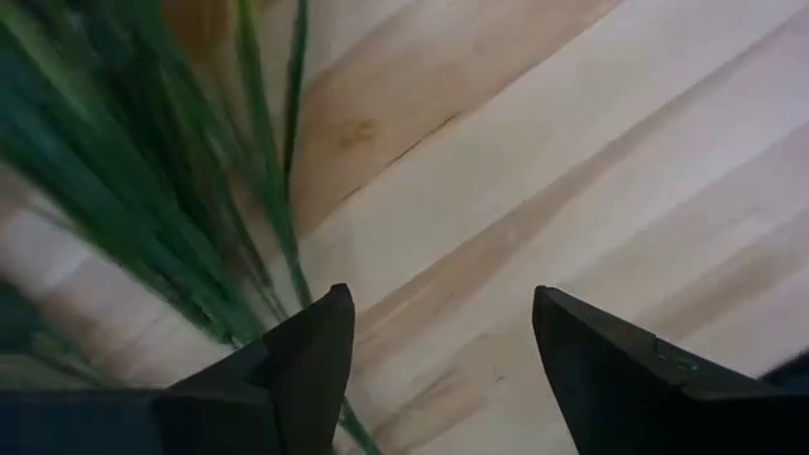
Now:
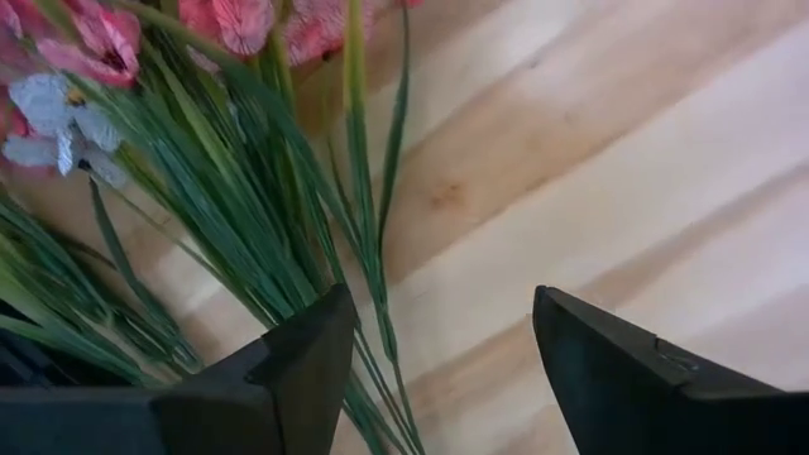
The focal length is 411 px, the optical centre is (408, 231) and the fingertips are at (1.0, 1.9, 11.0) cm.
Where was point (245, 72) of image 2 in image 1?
out of view
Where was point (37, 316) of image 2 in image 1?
out of view
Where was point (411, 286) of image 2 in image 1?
[324, 234]
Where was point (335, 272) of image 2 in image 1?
[236, 224]
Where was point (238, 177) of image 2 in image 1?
[97, 111]
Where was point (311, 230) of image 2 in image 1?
[202, 177]
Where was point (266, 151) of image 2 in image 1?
[133, 77]
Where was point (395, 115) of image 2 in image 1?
[292, 44]
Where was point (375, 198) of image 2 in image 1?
[277, 139]
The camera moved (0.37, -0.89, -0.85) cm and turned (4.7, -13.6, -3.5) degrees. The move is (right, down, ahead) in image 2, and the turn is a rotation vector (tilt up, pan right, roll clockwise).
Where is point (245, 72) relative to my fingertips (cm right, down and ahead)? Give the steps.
In image 1: out of view, so can't triangulate
Estimated depth ≈ 11.5 cm
Right of the camera = (x − centre x) × depth / focal length = (245 − 408) × 11.5 / 411 = -4.6 cm
Down from the camera = (y − centre y) × depth / focal length = (72 − 231) × 11.5 / 411 = -4.4 cm
Offset = (right, down, depth) − fingertips = (-4.6, -4.4, 11.5) − (1.0, 1.9, 11.0) = (-5.6, -6.3, 0.5) cm
Would closing now pinch that exact spot? no
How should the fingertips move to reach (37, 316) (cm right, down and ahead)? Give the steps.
In image 1: out of view, so can't triangulate
Estimated depth ≈ 15.7 cm
Right of the camera ≈ -14.4 cm
Down from the camera ≈ 3.3 cm
Offset = (right, down, depth) − fingertips = (-14.4, 3.3, 15.7) − (1.0, 1.9, 11.0) = (-15.4, 1.4, 4.7) cm
Would closing now pinch that exact spot? no
